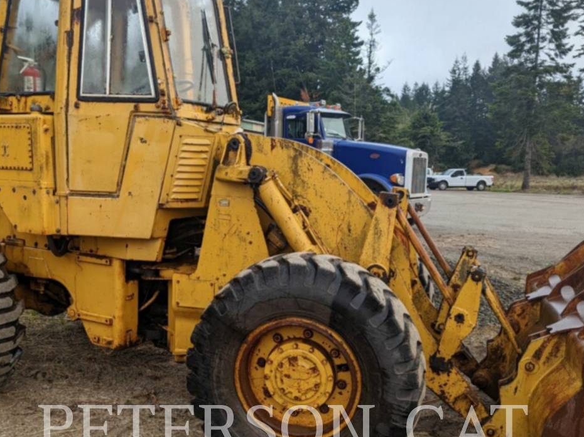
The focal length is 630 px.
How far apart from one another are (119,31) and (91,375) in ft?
8.38

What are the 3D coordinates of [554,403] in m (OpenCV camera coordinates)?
(1.23, 0.87, 2.97)

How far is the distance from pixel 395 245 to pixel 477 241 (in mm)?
9177

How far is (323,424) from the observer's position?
3274 mm

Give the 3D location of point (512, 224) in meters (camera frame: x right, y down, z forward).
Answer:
(5.70, 0.18, 16.62)

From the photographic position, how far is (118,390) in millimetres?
4484

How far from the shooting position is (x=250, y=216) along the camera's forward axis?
380 cm

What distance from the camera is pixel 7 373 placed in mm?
4048

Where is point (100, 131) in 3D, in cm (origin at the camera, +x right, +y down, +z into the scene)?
(-120, -55, 393)

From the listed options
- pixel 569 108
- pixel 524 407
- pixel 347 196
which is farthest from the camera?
pixel 569 108

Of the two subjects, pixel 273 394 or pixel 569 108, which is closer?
pixel 273 394

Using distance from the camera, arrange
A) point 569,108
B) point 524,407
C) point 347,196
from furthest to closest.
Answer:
point 569,108 > point 347,196 > point 524,407

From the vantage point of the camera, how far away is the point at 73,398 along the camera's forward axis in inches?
170

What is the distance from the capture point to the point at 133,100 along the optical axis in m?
3.95

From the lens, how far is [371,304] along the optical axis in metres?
3.10

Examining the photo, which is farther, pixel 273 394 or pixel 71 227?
pixel 71 227

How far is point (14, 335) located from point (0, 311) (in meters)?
0.19

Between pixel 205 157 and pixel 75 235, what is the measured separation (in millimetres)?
1015

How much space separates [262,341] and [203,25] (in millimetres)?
2451

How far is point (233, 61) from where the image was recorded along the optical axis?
4.92 m

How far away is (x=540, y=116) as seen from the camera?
4415 centimetres

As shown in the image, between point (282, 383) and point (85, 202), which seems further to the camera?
point (85, 202)

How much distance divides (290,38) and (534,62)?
57.2 ft
